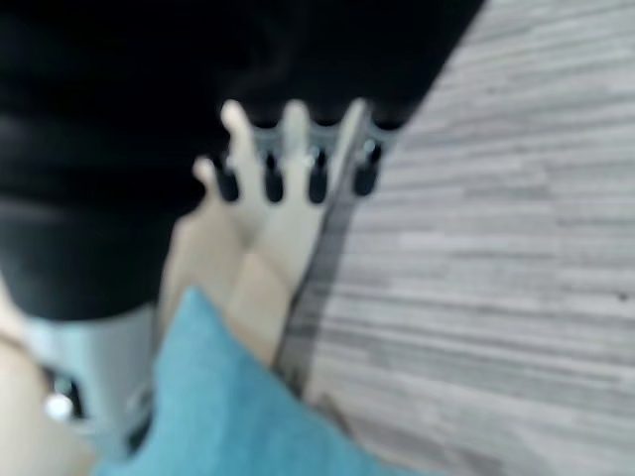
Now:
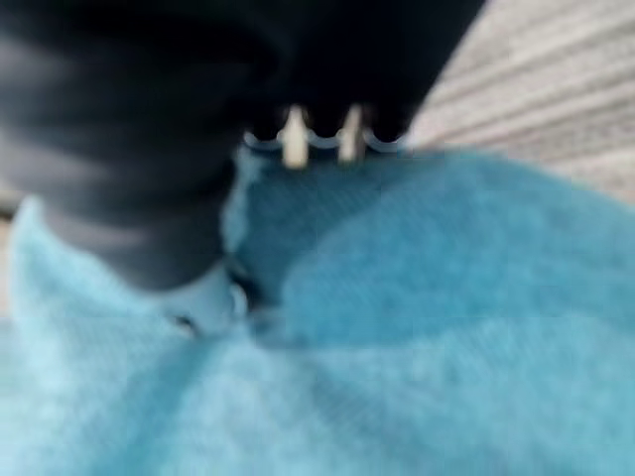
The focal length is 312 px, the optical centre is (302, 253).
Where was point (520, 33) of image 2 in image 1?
[400, 269]
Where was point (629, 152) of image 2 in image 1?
[434, 374]
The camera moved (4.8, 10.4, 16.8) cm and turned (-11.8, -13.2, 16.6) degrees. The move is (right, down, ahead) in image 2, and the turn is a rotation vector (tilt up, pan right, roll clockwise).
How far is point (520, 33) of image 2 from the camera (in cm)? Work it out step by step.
Same point in image 1: (400, 269)
Lens distortion: small
Without the rotation = (400, 269) rotated by (11.8, 13.2, -16.6) degrees = (480, 159)
Disparity in y = 159 − 33 = 126 px
Pixels from centre = 159 − 253 = -94 px
Depth = (focal length × move down − pixels from centre × move ahead) / disparity = (312 × 10.4 − (-94) × 16.8) / 126 = (3244.8 − (-1579.2)) / 126 = 4824 / 126 = 38.3 cm
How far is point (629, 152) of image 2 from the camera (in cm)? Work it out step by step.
Same point in image 1: (434, 374)
Lens distortion: small
Without the rotation = (434, 374) rotated by (11.8, 13.2, -16.6) degrees = (544, 261)
Disparity in y = 261 − 152 = 109 px
Pixels from centre = 261 − 253 = 8 px
Depth = (focal length × move down − pixels from centre × move ahead) / disparity = (312 × 10.4 − 8 × 16.8) / 109 = (3244.8 − 134.4) / 109 = 3110.4 / 109 = 28.5 cm
